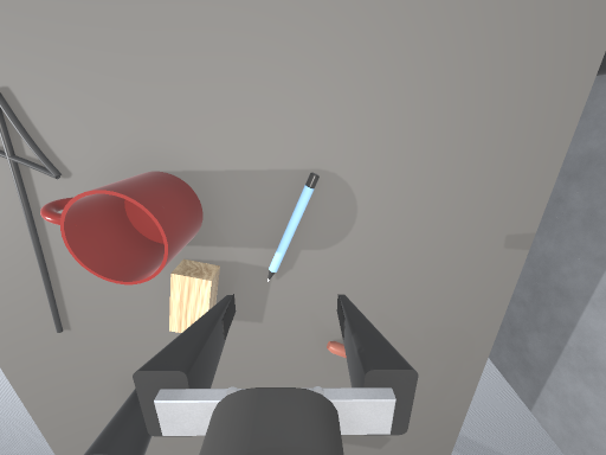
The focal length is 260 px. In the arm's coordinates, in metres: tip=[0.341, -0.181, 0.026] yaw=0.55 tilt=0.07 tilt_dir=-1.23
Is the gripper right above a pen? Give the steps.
Pen: at (292, 223)
Spot straight below the gripper: (293, 234)
Offset right in the picture: about 0.000 m
Offset up in the picture: about 0.019 m
Picture right, in the arm's axes = (cos(yaw), sin(yaw)) = (cos(0.55), sin(0.55)) = (0.853, 0.523)
Picture up, in the arm's axes = (-sin(yaw), cos(yaw)) = (-0.523, 0.853)
Move = offset right * picture right + offset up * picture up = 0.000 * (0.853, 0.523) + 0.019 * (-0.523, 0.853) = (-0.010, 0.016) m
New position = tip + move = (0.341, -0.181) + (-0.010, 0.016) = (0.331, -0.165) m
Length of the move = sqrt((-0.010)^2 + 0.016^2) = 0.019 m
Lined up (within 0.02 m)? 0.019 < 0.02, so yes
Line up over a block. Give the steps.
Block: at (192, 293)
Spot straight below the gripper: (293, 234)
Offset right in the picture: about -0.113 m
Offset up in the picture: about -0.058 m
Picture right, in the arm's axes = (cos(yaw), sin(yaw)) = (cos(0.55), sin(0.55)) = (0.853, 0.523)
Picture up, in the arm's axes = (-sin(yaw), cos(yaw)) = (-0.523, 0.853)
Move = offset right * picture right + offset up * picture up = -0.113 * (0.853, 0.523) + (-0.058) * (-0.523, 0.853) = (-0.066, -0.109) m
New position = tip + move = (0.341, -0.181) + (-0.066, -0.109) = (0.275, -0.290) m
Length of the move = sqrt((-0.066)^2 + (-0.109)^2) = 0.127 m
Lined up to begin with (within 0.02 m)? 0.127 >= 0.02, so no
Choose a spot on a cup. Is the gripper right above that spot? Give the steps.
Cup: at (123, 431)
Spot straight below the gripper: (293, 234)
Offset right in the picture: about -0.213 m
Offset up in the picture: about -0.240 m
Picture right, in the arm's axes = (cos(yaw), sin(yaw)) = (cos(0.55), sin(0.55)) = (0.853, 0.523)
Picture up, in the arm's axes = (-sin(yaw), cos(yaw)) = (-0.523, 0.853)
Move = offset right * picture right + offset up * picture up = -0.213 * (0.853, 0.523) + (-0.240) * (-0.523, 0.853) = (-0.056, -0.316) m
New position = tip + move = (0.341, -0.181) + (-0.056, -0.316) = (0.285, -0.497) m
Length of the move = sqrt((-0.056)^2 + (-0.316)^2) = 0.321 m
Lined up (within 0.02 m)? 0.321 >= 0.02, so no
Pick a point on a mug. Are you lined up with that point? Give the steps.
Mug: at (126, 229)
Spot straight below the gripper: (293, 234)
Offset right in the picture: about -0.178 m
Offset up in the picture: about 0.013 m
Picture right, in the arm's axes = (cos(yaw), sin(yaw)) = (cos(0.55), sin(0.55)) = (0.853, 0.523)
Picture up, in the arm's axes = (-sin(yaw), cos(yaw)) = (-0.523, 0.853)
Move = offset right * picture right + offset up * picture up = -0.178 * (0.853, 0.523) + 0.013 * (-0.523, 0.853) = (-0.159, -0.082) m
New position = tip + move = (0.341, -0.181) + (-0.159, -0.082) = (0.182, -0.263) m
Length of the move = sqrt((-0.159)^2 + (-0.082)^2) = 0.179 m
Lined up (within 0.02 m)? 0.179 >= 0.02, so no
